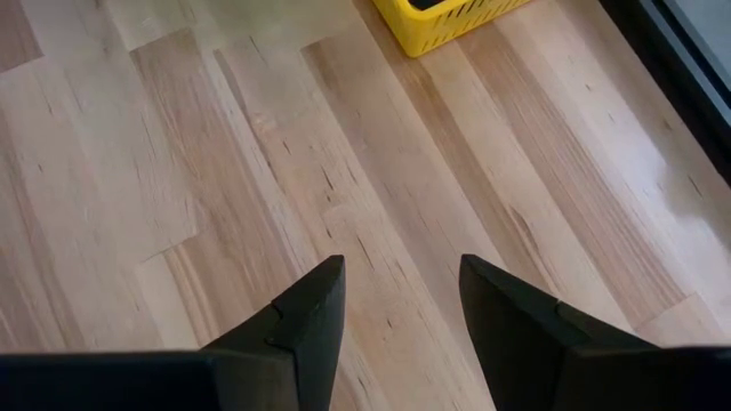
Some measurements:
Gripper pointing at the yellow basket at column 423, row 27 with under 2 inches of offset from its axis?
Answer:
No.
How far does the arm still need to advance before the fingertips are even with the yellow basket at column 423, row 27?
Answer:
Close to 10.1 centimeters.
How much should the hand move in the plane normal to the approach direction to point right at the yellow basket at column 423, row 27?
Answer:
Move the gripper 1.3 centimeters right and 7.4 centimeters up.
